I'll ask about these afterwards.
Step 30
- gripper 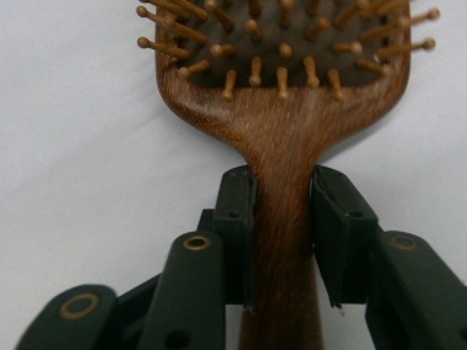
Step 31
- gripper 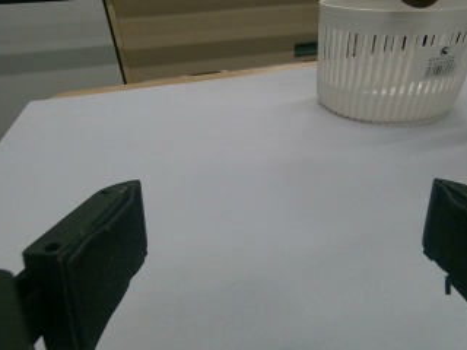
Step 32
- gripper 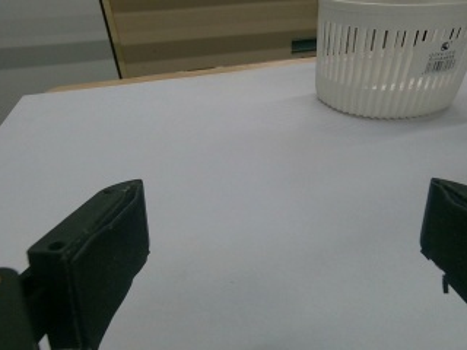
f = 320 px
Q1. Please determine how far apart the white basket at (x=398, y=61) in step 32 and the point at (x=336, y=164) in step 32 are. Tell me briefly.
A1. roughly 4.3 inches

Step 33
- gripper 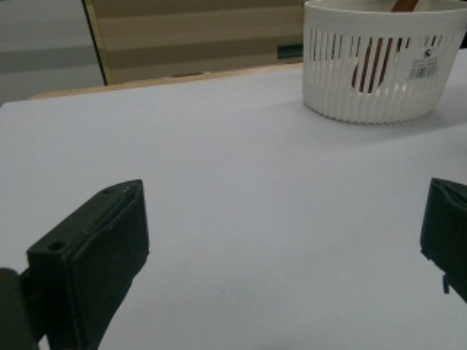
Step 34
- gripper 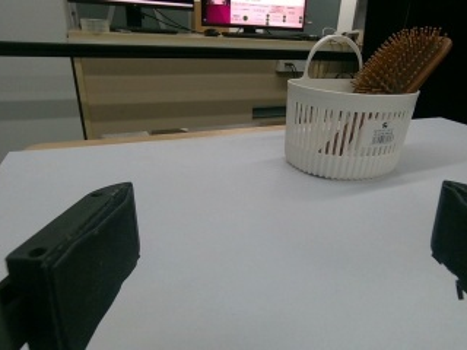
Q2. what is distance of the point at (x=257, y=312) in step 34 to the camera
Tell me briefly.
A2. Looks like 7.5 inches.

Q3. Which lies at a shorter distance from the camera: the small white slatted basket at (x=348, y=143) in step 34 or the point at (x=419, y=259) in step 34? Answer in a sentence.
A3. The point at (x=419, y=259) in step 34 is closer.

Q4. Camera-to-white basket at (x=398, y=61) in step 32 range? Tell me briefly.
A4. 10.4 inches from the camera.

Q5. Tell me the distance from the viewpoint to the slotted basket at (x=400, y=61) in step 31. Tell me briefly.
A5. 10.3 inches.

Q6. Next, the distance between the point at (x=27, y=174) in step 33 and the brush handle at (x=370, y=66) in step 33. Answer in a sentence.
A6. They're about 11.7 inches apart.

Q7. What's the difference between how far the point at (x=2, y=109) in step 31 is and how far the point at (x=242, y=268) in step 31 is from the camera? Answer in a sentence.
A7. The point at (x=2, y=109) in step 31 is farther by 43.8 inches.

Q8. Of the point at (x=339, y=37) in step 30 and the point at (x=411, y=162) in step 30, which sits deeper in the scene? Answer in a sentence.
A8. The point at (x=411, y=162) in step 30 lies farther out.

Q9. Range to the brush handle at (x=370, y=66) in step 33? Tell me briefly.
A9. 10.6 inches, roughly.

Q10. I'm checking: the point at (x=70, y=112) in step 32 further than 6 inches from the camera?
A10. yes

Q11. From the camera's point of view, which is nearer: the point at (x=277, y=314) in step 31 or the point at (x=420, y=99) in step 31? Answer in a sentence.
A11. The point at (x=277, y=314) in step 31 is nearer.

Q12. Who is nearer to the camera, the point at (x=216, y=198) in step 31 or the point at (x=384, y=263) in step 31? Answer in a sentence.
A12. The point at (x=384, y=263) in step 31 is closer to the camera.

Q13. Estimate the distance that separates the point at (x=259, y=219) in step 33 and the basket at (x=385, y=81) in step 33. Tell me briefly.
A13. Approximately 7.1 inches.

